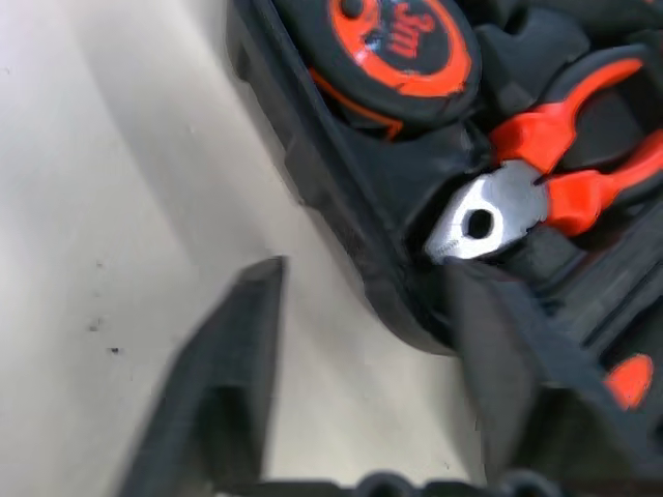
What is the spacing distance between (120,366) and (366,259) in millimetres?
69

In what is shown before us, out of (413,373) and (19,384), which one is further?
(413,373)

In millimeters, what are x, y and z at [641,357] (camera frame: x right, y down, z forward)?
(94, 33, 123)

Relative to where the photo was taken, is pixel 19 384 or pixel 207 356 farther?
pixel 19 384

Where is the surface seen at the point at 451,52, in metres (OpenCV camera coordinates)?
(0.033, -0.055, 0.114)

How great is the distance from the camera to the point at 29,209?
105 millimetres

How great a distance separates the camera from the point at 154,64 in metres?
0.124

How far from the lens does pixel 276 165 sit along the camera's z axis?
12.9 centimetres

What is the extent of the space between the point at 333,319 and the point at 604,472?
7.5 cm

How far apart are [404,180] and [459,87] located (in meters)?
0.031

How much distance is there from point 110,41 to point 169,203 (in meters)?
0.053

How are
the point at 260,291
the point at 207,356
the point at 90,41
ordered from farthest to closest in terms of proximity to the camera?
the point at 90,41, the point at 260,291, the point at 207,356

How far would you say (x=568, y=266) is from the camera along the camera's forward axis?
11.9 centimetres

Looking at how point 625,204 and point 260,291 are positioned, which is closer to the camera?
point 260,291

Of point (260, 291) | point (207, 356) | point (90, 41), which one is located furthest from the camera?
point (90, 41)

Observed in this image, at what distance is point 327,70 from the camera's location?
103 millimetres

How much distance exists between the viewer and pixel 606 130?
141 millimetres

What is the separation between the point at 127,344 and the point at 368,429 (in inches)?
2.83

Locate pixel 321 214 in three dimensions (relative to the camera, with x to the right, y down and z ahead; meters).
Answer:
(-0.003, -0.011, 0.129)

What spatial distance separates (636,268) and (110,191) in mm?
156

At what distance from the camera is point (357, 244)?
0.352 feet

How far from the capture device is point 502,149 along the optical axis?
0.405ft

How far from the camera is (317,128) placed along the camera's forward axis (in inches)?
4.09
